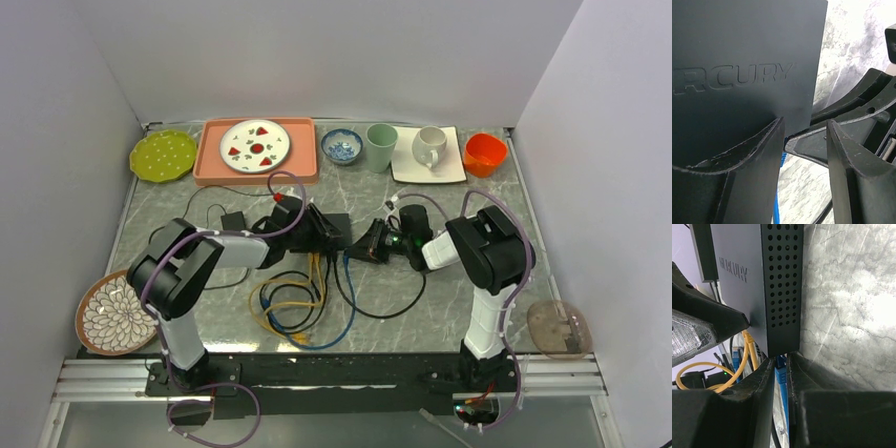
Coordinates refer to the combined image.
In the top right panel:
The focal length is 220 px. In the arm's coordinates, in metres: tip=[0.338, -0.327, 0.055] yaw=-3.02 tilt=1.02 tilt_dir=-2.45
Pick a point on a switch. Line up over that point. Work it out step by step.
Switch: pixel (717, 39)
Where the gripper would land: (787, 116)
Error right in the image ≈ -0.044 m
Error up in the image ≈ 0.059 m
Image right, in the arm's axes = (cos(yaw), sin(yaw)) = (cos(-3.02), sin(-3.02)) = (-0.993, -0.121)
Image up, in the arm's axes = (-sin(yaw), cos(yaw)) = (0.121, -0.993)
Move = error right · image right + error up · image up = -0.044 · (-0.993, -0.121) + 0.059 · (0.121, -0.993) = (0.051, -0.053) m
Target = tip + move = (0.338, -0.327) + (0.051, -0.053) = (0.389, -0.380) m
Distance to move = √(0.051² + (-0.053)²) = 0.074 m
Lined up to begin with (within 0.02 m)? 0.074 ≥ 0.02, so no
